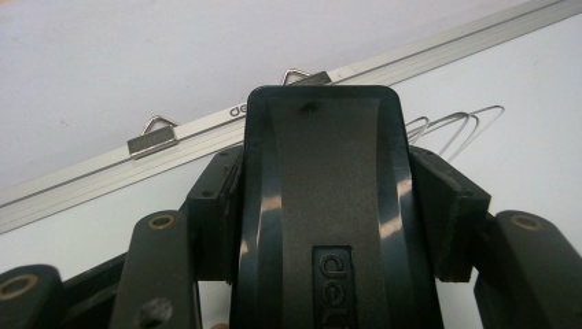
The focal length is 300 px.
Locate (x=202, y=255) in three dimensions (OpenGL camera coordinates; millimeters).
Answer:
(-20, -21, -69)

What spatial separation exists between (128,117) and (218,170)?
0.277 ft

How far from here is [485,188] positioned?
0.360ft

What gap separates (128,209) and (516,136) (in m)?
0.155

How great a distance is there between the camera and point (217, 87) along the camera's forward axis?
14.5cm

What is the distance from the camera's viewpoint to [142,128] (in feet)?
0.445

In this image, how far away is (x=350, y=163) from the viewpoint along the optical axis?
3.23 inches

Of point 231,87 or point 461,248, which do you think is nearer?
point 461,248

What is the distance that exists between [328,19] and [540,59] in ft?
0.346

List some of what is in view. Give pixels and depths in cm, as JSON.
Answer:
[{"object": "black eraser", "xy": [330, 206], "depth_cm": 7.6}]

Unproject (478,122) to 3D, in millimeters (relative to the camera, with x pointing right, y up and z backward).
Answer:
(79, 17, -124)

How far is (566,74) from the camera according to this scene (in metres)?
0.136

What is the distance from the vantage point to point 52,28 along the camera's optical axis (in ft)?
0.549

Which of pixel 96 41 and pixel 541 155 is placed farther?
pixel 96 41

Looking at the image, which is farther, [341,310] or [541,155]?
[541,155]

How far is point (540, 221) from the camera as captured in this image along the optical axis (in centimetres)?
6.3

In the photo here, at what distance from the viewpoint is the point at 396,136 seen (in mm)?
88

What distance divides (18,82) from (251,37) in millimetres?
120
